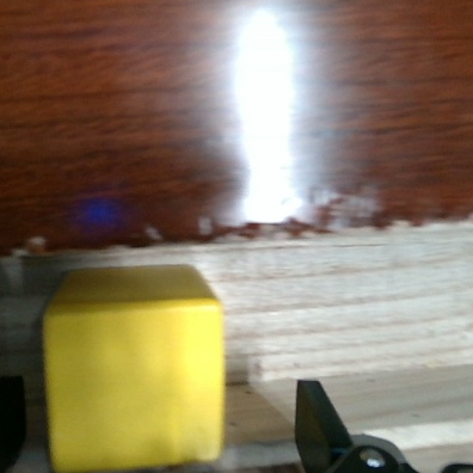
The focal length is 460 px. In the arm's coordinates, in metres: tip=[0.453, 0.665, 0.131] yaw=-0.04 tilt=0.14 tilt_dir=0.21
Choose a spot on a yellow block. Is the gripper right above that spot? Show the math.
Yellow block: at (134, 367)
Going straight down, the gripper lands at: (164, 391)
Offset right in the image: about -0.011 m
Offset up in the image: about 0.025 m
Image right, in the arm's axes = (cos(yaw), sin(yaw)) = (cos(-0.04), sin(-0.04)) = (0.999, -0.040)
Image up, in the arm's axes = (-sin(yaw), cos(yaw)) = (0.040, 0.999)
Move = offset right * image right + offset up * image up = -0.011 * (0.999, -0.040) + 0.025 * (0.040, 0.999) = (-0.010, 0.025) m
New position = tip + move = (0.453, 0.665) + (-0.010, 0.025) = (0.443, 0.690) m
Distance to move = sqrt((-0.010)^2 + 0.025^2) = 0.027 m
Lined up (within 0.02 m)? 0.027 >= 0.02, so no
